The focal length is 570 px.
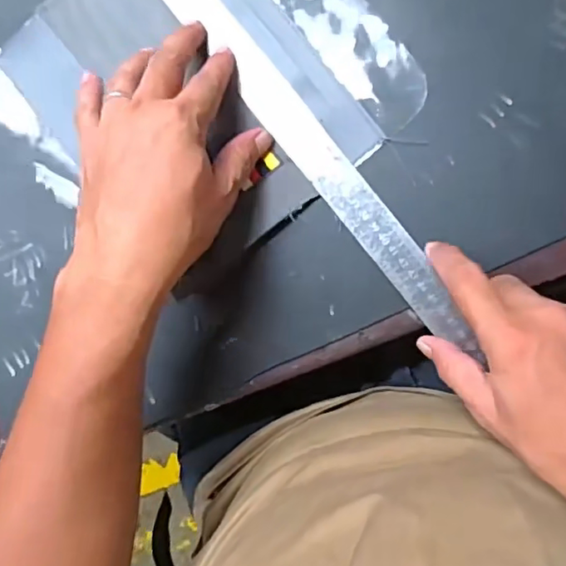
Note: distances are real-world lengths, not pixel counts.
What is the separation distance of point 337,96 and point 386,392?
0.697 feet

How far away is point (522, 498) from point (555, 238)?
0.523ft

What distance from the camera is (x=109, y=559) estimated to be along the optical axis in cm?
32.3

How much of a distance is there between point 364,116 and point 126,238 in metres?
0.172

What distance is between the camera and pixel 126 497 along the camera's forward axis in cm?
33.2

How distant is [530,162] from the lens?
348 millimetres

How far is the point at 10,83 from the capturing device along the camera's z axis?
1.389 feet

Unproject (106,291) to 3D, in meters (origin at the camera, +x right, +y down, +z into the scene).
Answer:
(-0.086, 0.004, 0.292)

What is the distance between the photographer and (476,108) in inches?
13.91

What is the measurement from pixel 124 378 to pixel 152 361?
0.101m

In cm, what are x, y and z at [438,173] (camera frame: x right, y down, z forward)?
(10.2, -7.1, 36.1)

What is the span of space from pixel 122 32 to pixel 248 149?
0.123m

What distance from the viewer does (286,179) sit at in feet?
1.237

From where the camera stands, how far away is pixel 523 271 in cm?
35.4

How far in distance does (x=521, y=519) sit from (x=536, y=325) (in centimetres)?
9.8

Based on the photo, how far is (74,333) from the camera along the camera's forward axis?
29.7cm

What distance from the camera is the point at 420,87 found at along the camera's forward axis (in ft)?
1.181

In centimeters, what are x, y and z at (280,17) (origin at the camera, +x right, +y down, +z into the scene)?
(0.0, -17.4, 37.6)
